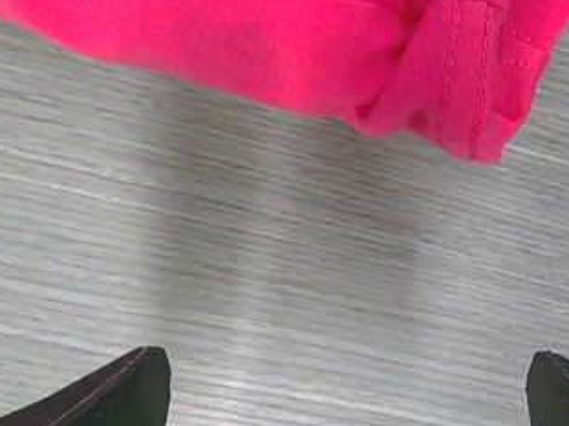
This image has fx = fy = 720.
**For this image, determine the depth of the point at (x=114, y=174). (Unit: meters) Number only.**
0.210

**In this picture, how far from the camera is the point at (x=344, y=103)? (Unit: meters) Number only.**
0.172

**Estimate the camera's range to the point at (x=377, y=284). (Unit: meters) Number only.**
0.217

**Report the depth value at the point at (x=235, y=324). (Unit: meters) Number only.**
0.217

